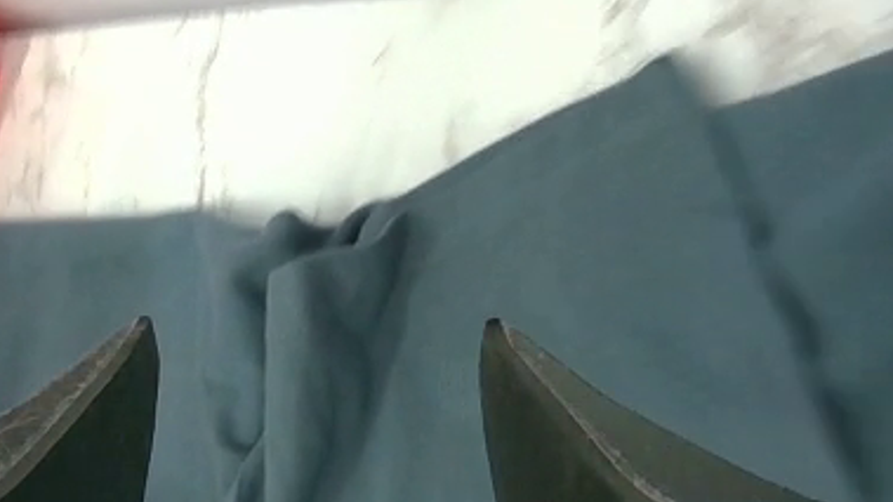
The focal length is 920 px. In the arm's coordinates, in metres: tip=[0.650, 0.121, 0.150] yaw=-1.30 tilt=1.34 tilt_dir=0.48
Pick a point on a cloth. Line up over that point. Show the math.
Cloth: pixel (828, 274)
Where the gripper would land: (667, 444)
Error right in the picture ≈ 0.048 m
Error up in the picture ≈ 0.035 m
Picture right, in the arm's axes = (cos(yaw), sin(yaw)) = (cos(-1.30), sin(-1.30)) = (0.267, -0.964)
Picture up, in the arm's axes = (-sin(yaw), cos(yaw)) = (0.964, 0.267)
Move = error right * picture right + error up * picture up = 0.048 * (0.267, -0.964) + 0.035 * (0.964, 0.267) = (0.047, -0.037) m
New position = tip + move = (0.650, 0.121) + (0.047, -0.037) = (0.697, 0.084) m
Distance to move = sqrt(0.047^2 + (-0.037)^2) = 0.060 m
Already lined up (within 0.02 m)? 0.060 >= 0.02, so no
